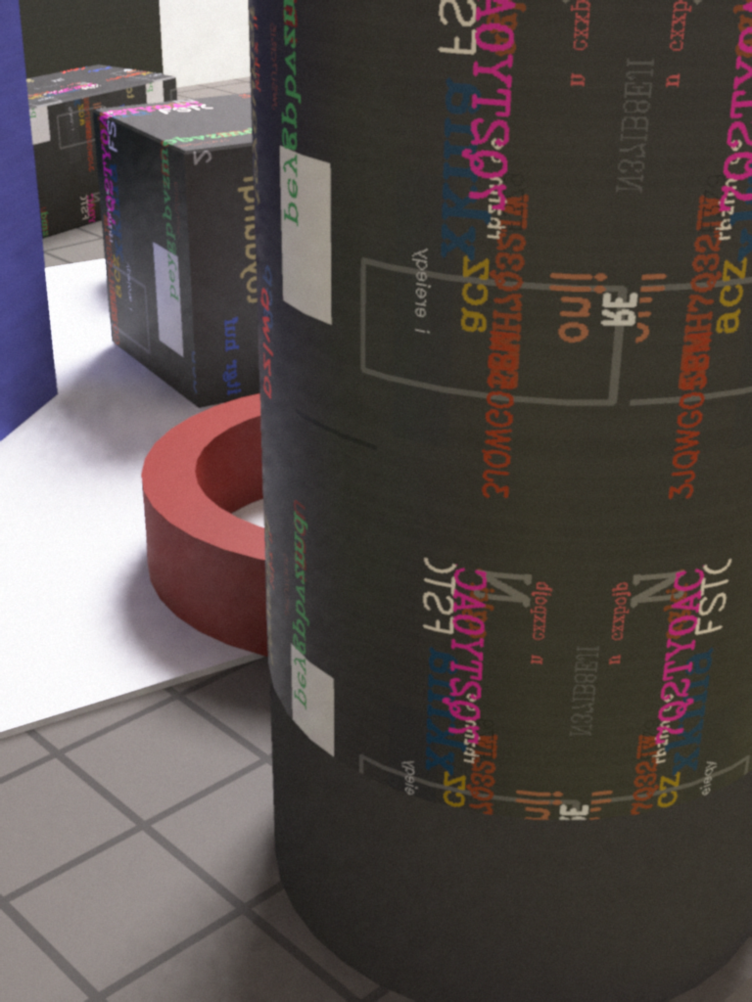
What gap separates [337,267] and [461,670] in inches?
2.23

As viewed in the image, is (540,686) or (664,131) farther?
(540,686)

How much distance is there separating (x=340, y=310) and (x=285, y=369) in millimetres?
18

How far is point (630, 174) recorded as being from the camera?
6.24 inches

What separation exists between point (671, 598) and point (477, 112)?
0.068 metres

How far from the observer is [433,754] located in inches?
7.84

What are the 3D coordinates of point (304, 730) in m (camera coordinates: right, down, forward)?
(-0.011, 0.035, 0.218)

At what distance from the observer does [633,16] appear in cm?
15.1

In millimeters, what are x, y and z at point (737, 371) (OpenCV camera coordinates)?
(44, -16, 173)

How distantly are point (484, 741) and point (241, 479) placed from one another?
181mm

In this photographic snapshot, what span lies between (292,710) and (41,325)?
23.4 centimetres

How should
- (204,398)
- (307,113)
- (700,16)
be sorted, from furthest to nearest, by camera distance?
1. (204,398)
2. (307,113)
3. (700,16)

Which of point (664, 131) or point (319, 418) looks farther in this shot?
point (319, 418)

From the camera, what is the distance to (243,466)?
364mm

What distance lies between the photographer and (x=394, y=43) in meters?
0.159

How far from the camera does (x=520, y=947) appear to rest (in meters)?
0.211

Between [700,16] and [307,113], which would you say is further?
[307,113]

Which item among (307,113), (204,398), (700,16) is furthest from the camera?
(204,398)

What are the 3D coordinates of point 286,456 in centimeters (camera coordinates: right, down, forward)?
(-1.3, -0.6, 20.0)

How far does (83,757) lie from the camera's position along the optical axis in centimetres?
27.7

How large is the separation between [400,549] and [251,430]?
0.590ft

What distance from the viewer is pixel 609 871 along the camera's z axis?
205mm

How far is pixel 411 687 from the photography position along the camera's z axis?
196mm
